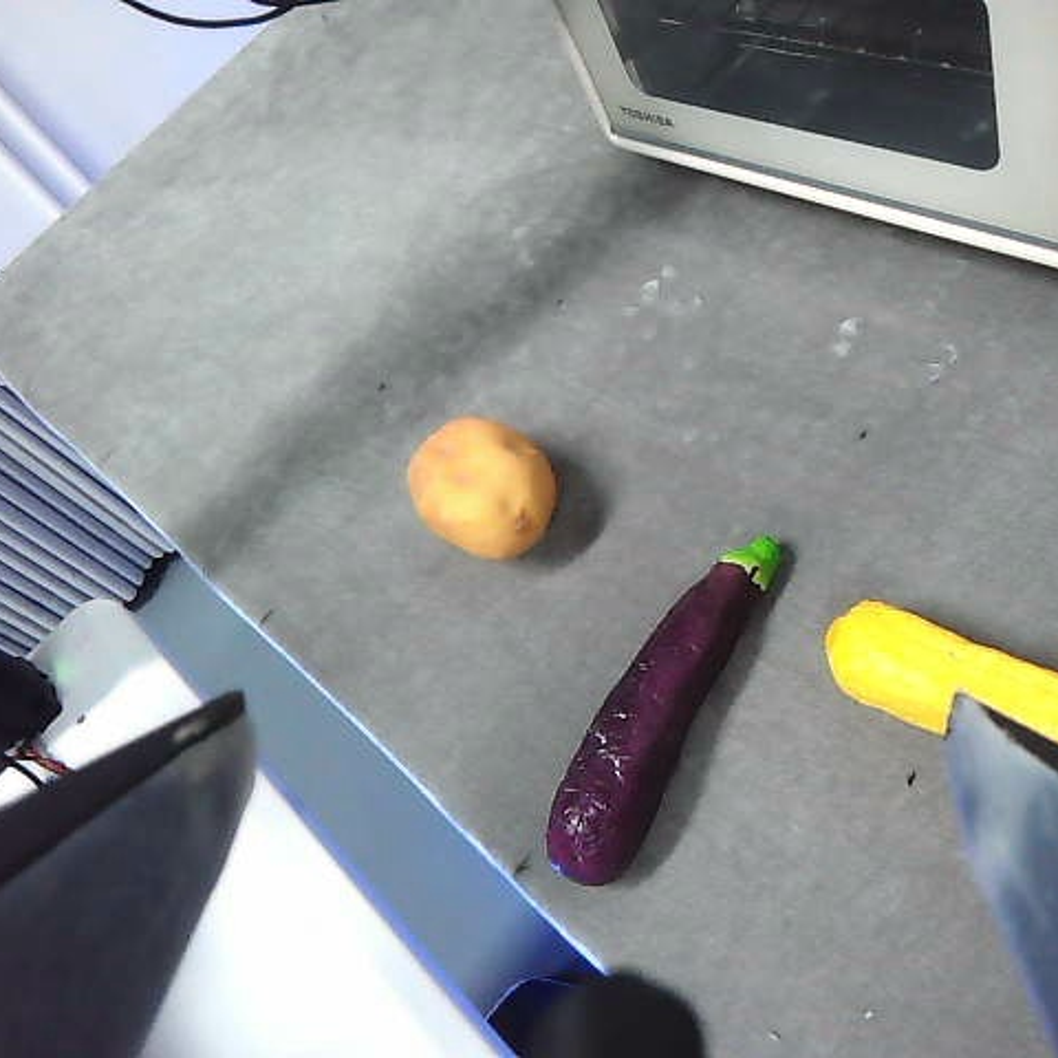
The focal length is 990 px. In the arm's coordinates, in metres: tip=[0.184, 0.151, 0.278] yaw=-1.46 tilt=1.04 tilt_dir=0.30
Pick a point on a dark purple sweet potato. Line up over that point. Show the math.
Dark purple sweet potato: at (657, 715)
Where the gripper would land: (834, 1052)
Gap right in the image ≈ -0.051 m
Gap up in the image ≈ 0.114 m
Image right, in the arm's axes = (cos(yaw), sin(yaw)) = (cos(-1.46), sin(-1.46)) = (0.111, -0.994)
Image up, in the arm's axes = (-sin(yaw), cos(yaw)) = (0.994, 0.111)
Move = gap right · image right + gap up · image up = -0.051 · (0.111, -0.994) + 0.114 · (0.994, 0.111) = (0.108, 0.063) m
Goal = tip + move = (0.184, 0.151) + (0.108, 0.063) = (0.292, 0.214) m
Distance to move = √(0.108² + 0.063²) = 0.125 m
Lined up to begin with (within 0.02 m)? 0.125 ≥ 0.02, so no
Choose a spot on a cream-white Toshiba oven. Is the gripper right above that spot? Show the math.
Cream-white Toshiba oven: at (918, 100)
Where the gripper would land: (834, 1052)
Gap right in the image ≈ 0.092 m
Gap up in the image ≈ 0.339 m
Image right, in the arm's axes = (cos(yaw), sin(yaw)) = (cos(-1.46), sin(-1.46)) = (0.111, -0.994)
Image up, in the arm's axes = (-sin(yaw), cos(yaw)) = (0.994, 0.111)
Move = gap right · image right + gap up · image up = 0.092 · (0.111, -0.994) + 0.339 · (0.994, 0.111) = (0.347, -0.054) m
Goal = tip + move = (0.184, 0.151) + (0.347, -0.054) = (0.531, 0.097) m
Distance to move = √(0.347² + (-0.054)²) = 0.351 m
Lined up (within 0.02 m)? 0.351 ≥ 0.02, so no
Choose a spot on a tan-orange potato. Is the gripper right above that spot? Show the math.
Tan-orange potato: at (481, 488)
Where the gripper would land: (834, 1052)
Gap right in the image ≈ -0.124 m
Gap up in the image ≈ 0.226 m
Image right, in the arm's axes = (cos(yaw), sin(yaw)) = (cos(-1.46), sin(-1.46)) = (0.111, -0.994)
Image up, in the arm's axes = (-sin(yaw), cos(yaw)) = (0.994, 0.111)
Move = gap right · image right + gap up · image up = -0.124 · (0.111, -0.994) + 0.226 · (0.994, 0.111) = (0.211, 0.148) m
Goal = tip + move = (0.184, 0.151) + (0.211, 0.148) = (0.395, 0.299) m
Distance to move = √(0.211² + 0.148²) = 0.258 m
Lined up (within 0.02 m)? 0.258 ≥ 0.02, so no
